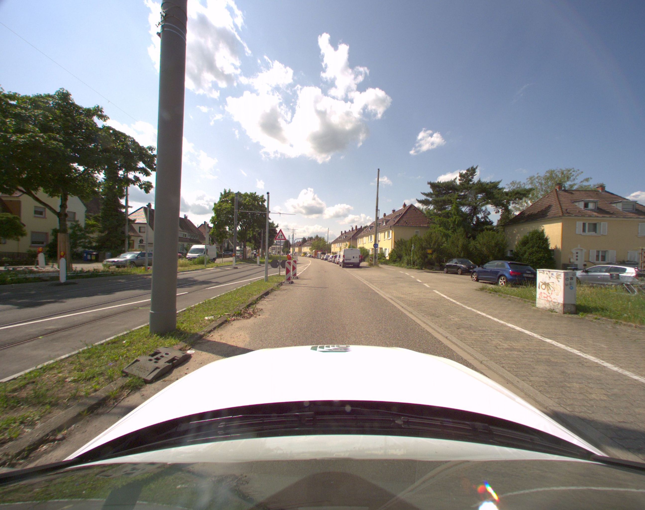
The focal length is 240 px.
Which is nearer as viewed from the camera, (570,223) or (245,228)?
(570,223)

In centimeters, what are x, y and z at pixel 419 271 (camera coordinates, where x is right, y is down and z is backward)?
(839, 163, -2184)

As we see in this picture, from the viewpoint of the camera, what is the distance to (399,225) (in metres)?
38.0

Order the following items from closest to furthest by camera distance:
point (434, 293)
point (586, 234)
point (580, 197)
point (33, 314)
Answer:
1. point (33, 314)
2. point (434, 293)
3. point (586, 234)
4. point (580, 197)

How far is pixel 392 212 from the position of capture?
162 feet

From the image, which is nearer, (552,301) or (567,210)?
(552,301)

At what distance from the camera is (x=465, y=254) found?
2745 centimetres

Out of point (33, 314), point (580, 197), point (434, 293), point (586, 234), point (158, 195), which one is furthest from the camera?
point (580, 197)

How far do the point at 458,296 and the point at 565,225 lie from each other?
1082 inches

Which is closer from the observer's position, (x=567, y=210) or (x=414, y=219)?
(x=567, y=210)

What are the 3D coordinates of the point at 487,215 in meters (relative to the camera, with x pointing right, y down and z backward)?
(21.57, -5.06, -32.36)

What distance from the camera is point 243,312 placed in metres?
6.29

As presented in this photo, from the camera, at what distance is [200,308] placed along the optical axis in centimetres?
657

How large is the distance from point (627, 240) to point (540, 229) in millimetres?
8904

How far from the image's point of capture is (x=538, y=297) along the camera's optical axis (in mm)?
6914

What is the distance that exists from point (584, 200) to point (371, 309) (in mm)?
34875

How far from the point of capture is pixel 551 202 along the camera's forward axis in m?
29.0

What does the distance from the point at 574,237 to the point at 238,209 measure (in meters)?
44.6

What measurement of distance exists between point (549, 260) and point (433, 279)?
771 inches

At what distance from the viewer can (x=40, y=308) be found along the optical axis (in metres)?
6.70

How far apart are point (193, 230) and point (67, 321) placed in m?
63.2

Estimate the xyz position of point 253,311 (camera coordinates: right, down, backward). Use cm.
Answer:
(-196, 152, -644)

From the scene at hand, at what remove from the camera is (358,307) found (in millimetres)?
6955
